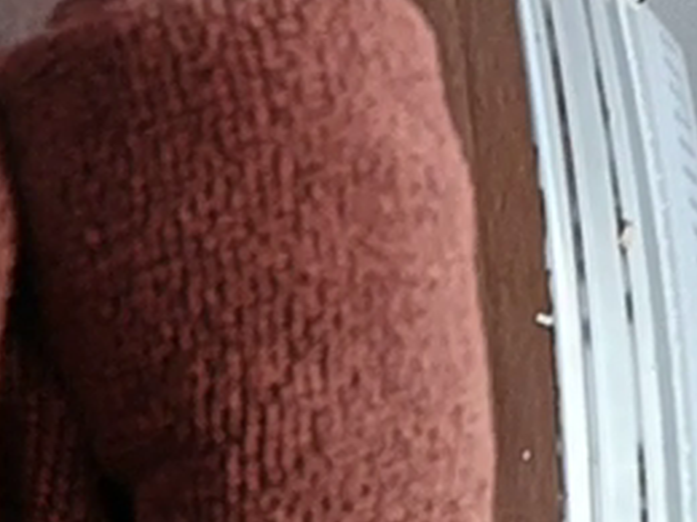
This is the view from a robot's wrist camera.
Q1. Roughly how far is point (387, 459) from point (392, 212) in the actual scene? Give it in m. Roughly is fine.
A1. 0.02 m

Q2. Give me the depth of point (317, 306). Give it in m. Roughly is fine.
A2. 0.07 m

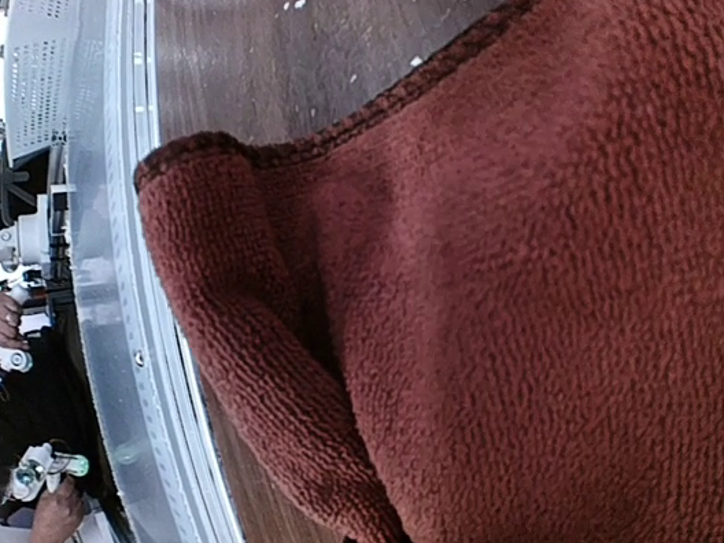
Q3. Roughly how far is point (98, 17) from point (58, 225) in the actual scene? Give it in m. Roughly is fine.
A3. 0.44 m

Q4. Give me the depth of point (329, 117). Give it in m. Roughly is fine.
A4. 0.10 m

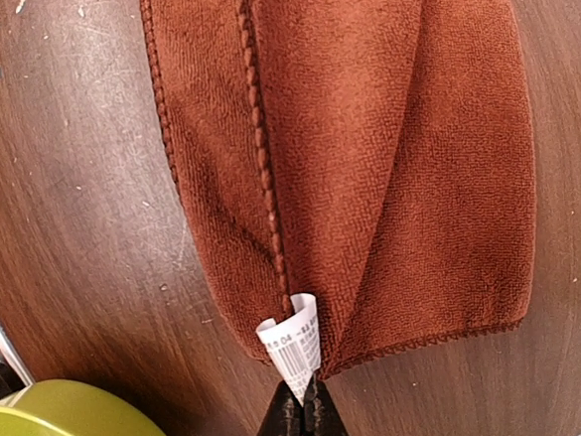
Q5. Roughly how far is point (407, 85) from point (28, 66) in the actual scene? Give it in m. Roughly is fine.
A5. 0.16 m

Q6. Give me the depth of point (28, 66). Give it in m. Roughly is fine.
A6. 0.11 m

